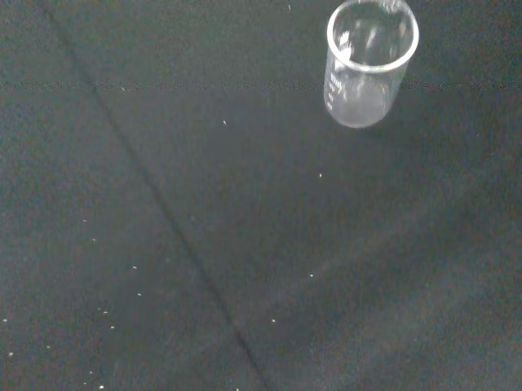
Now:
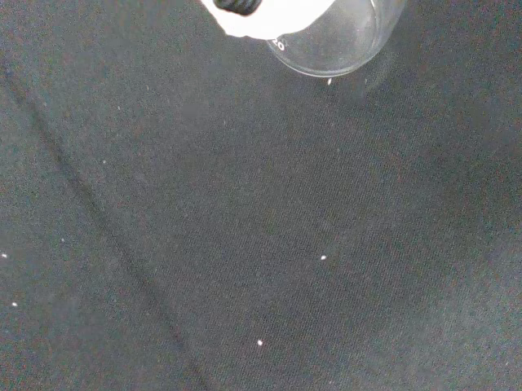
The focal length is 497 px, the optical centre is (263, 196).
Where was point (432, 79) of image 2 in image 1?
[381, 173]
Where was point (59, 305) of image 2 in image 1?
[163, 296]
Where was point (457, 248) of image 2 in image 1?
[390, 274]
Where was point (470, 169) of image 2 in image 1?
[400, 228]
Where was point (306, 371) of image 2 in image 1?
[299, 339]
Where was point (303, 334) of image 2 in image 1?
[298, 319]
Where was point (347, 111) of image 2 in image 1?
[330, 190]
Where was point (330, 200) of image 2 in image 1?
[318, 243]
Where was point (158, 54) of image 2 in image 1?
[222, 154]
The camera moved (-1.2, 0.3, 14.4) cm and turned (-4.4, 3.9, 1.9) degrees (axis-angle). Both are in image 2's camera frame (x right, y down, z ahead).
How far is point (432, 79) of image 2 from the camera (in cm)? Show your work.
Match in image 1: (381, 173)
Lens distortion: small
Corrected for the turn = (381, 173) rotated by (4.4, -3.9, -1.9) degrees = (345, 132)
Shift in x = 345 - 432 = -87 px
Pixels from centre = 345 - 263 = 82 px
Depth = (focal length · move right - pixels from centre · move ahead) / shift = (497 · (-1.2) - 82 · 14.4) / (-87) = (-596.4 - 1180.8) / (-87) = -1777.2 / (-87) = 20.4 cm
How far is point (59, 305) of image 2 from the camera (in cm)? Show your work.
Match in image 1: (163, 296)
Lens distortion: small
Corrected for the turn = (163, 296) rotated by (4.4, -3.9, -1.9) degrees = (132, 262)
Shift in x = 132 - 59 = 73 px
Pixels from centre = 132 - 263 = -131 px
Depth = (focal length · move right - pixels from centre · move ahead) / shift = (497 · (-1.2) - (-131) · 14.4) / 73 = (-596.4 - (-1886.4)) / 73 = 1290 / 73 = 17.7 cm
